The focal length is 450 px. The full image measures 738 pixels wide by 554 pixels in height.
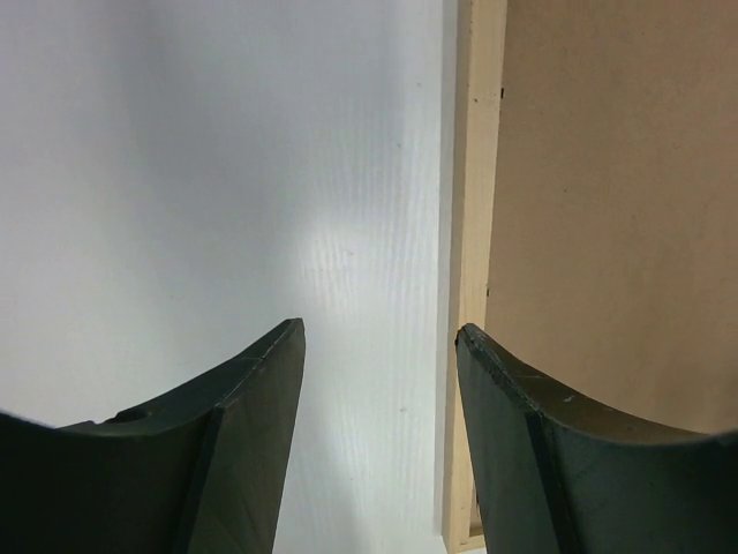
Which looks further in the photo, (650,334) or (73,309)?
(650,334)

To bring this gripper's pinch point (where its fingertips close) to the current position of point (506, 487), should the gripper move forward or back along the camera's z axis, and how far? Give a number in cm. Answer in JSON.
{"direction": "back", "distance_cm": 6.0}

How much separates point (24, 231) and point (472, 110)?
0.668 ft

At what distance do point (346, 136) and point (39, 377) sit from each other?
0.194 meters

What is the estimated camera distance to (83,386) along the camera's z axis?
0.230 metres

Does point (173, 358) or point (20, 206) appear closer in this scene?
point (20, 206)

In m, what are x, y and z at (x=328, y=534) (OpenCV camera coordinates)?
(-0.033, 0.179, 0.312)

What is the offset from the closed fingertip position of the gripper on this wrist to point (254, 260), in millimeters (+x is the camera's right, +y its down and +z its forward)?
(-59, -28, 69)

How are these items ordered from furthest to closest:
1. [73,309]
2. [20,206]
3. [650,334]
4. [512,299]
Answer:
[650,334]
[512,299]
[73,309]
[20,206]

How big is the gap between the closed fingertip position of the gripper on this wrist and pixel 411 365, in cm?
11.9

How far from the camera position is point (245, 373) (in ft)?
0.324

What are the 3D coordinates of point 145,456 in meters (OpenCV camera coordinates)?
(-0.027, 0.021, 0.052)

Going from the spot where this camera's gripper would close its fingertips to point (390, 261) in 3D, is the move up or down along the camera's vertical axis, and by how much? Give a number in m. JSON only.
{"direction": "up", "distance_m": 0.028}

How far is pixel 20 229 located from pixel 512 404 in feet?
0.704

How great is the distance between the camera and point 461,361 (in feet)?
0.456

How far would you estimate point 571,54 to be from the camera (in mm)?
203

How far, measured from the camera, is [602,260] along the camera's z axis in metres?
0.254

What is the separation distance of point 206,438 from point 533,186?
0.203 meters

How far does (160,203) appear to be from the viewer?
0.653ft

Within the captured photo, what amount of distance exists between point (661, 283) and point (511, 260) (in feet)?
0.339

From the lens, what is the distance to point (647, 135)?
0.746 feet

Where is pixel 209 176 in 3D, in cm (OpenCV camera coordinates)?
(-7.3, -4.5, 19.8)

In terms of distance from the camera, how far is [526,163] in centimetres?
22.2

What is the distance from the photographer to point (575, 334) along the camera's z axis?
273 mm

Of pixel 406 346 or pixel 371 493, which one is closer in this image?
pixel 406 346

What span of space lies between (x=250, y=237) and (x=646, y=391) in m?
0.281

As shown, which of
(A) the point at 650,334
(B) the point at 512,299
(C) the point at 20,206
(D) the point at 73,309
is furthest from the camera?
(A) the point at 650,334
